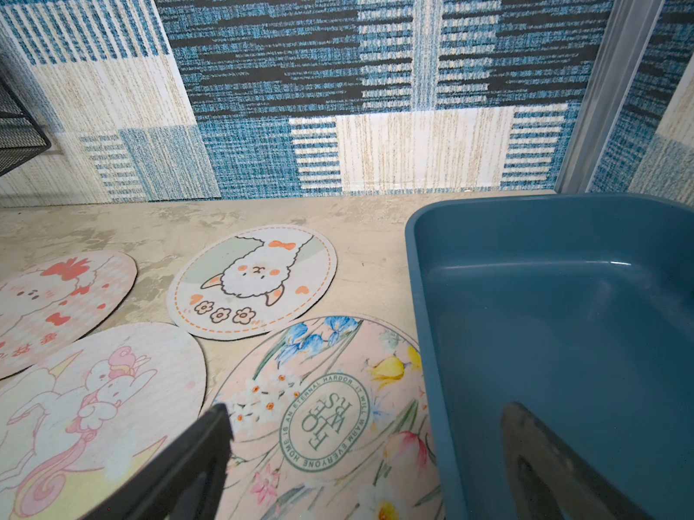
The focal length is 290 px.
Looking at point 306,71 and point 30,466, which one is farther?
point 306,71

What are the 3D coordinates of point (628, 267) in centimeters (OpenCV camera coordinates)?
(27.8, 0.7, 27.0)

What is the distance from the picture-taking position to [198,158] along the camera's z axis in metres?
0.49

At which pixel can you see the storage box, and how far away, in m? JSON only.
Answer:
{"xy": [585, 315], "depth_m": 0.243}

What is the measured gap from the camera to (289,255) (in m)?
0.36

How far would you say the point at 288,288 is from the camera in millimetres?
313

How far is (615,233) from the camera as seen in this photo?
0.874 ft

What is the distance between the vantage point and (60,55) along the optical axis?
1.408 feet

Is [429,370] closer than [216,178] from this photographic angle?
Yes

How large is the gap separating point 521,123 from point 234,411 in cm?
47.3

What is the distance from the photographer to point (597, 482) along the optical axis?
60 mm

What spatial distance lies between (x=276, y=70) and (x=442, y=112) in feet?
0.78

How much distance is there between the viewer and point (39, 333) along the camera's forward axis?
11.91 inches

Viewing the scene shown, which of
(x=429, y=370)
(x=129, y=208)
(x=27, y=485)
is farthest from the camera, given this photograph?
(x=129, y=208)

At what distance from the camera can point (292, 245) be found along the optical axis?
370mm

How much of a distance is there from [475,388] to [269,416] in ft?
0.49

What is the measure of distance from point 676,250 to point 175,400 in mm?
431

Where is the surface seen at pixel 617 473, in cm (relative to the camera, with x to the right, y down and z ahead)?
(15.6, 11.5, 15.9)
